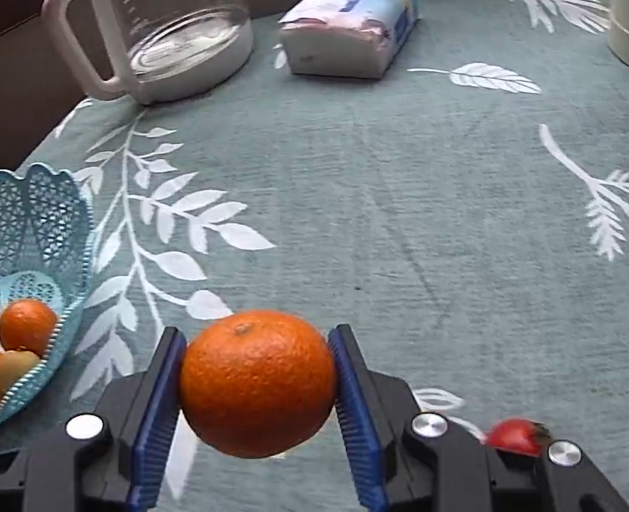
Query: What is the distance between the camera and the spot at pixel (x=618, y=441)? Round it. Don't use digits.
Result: Six inches.
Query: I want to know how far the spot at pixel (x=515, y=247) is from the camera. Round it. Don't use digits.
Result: Nine inches.
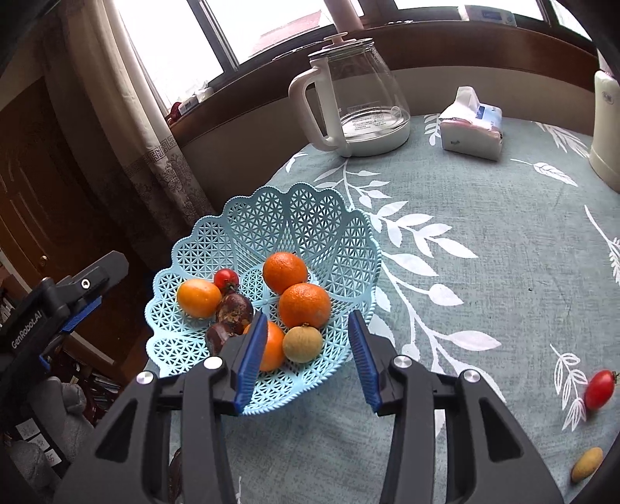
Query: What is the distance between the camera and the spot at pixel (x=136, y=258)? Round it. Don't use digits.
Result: Fifty-three inches.
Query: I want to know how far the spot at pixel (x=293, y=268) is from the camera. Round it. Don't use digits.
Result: Eight inches.
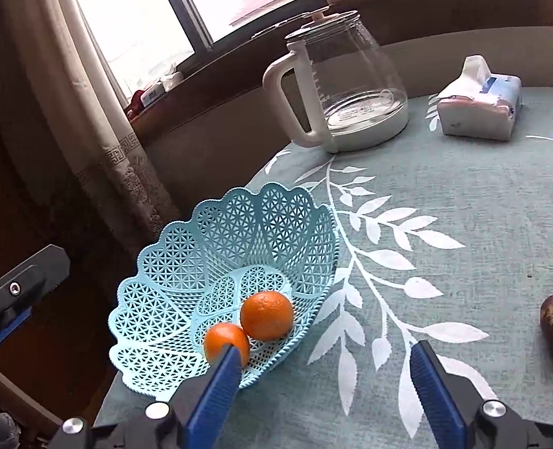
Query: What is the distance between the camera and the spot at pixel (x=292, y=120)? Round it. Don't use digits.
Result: Sixteen inches.
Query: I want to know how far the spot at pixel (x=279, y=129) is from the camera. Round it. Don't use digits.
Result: Thirty inches.
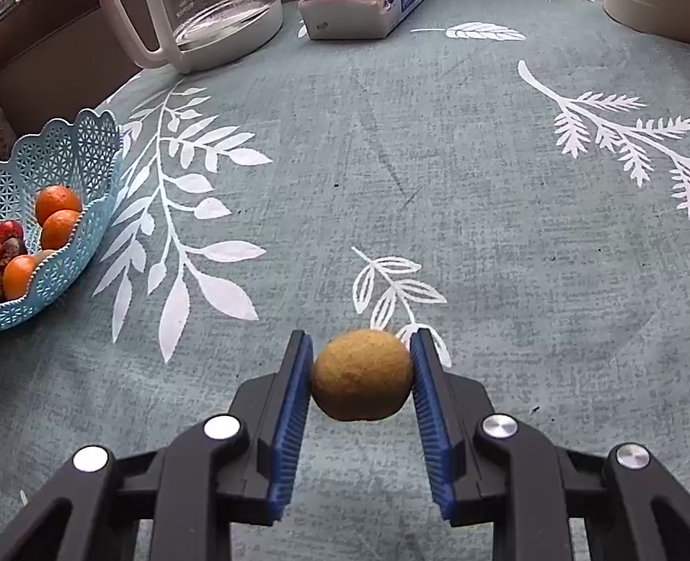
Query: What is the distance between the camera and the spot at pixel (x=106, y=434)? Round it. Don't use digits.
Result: Seven inches.
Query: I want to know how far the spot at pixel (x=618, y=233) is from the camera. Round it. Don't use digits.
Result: Seven inches.
